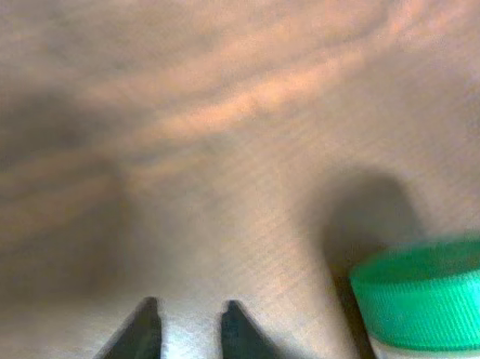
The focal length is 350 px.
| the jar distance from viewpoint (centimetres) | 11.3 |
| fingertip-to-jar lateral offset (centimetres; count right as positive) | 8.3 |
